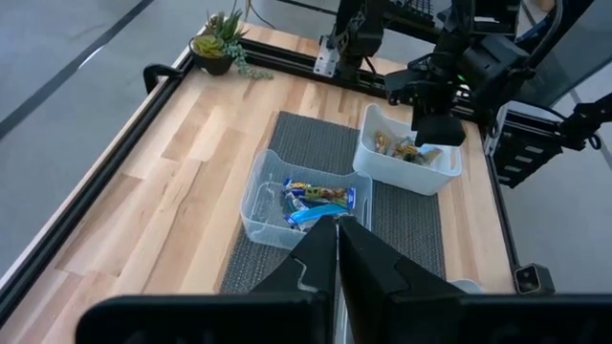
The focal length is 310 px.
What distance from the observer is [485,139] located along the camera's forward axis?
0.745 meters

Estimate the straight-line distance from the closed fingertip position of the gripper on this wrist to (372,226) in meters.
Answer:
0.466

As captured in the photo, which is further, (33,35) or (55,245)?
(33,35)

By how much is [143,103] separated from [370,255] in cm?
67.3

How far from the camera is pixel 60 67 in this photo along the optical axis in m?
1.809

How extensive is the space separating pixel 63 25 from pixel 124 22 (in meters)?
0.364

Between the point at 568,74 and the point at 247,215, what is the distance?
163.5 cm

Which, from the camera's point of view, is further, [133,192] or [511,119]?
[511,119]

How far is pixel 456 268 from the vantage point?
1.764ft

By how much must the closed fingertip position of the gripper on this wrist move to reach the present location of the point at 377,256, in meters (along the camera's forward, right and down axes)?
(-0.036, 0.006, 0.000)

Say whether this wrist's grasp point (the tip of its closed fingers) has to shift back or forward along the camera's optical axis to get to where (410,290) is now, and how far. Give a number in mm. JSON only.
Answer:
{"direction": "back", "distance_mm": 51}

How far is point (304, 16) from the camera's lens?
2.643 metres

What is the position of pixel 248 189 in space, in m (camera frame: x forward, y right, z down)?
(0.495, -0.096, 0.024)

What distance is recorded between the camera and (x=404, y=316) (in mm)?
50

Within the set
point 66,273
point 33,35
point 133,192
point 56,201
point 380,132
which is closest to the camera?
point 66,273

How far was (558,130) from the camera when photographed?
0.809 m

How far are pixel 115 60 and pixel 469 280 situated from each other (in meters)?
2.224

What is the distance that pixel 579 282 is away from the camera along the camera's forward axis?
5.079 feet

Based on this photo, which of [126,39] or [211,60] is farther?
[126,39]

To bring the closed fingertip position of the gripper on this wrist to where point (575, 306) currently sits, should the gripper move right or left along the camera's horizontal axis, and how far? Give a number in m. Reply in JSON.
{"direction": "right", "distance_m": 0.020}

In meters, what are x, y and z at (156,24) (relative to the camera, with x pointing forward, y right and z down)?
(2.199, -1.091, -1.080)

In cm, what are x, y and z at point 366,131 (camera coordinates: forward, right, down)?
(65.4, 12.2, -9.2)

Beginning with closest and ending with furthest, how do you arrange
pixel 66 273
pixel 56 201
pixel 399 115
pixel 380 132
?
pixel 66 273 → pixel 380 132 → pixel 399 115 → pixel 56 201

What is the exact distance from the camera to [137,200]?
20.10 inches

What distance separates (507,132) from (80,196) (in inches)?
36.58

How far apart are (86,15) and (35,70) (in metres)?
0.617

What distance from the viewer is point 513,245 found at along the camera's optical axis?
1.922 ft
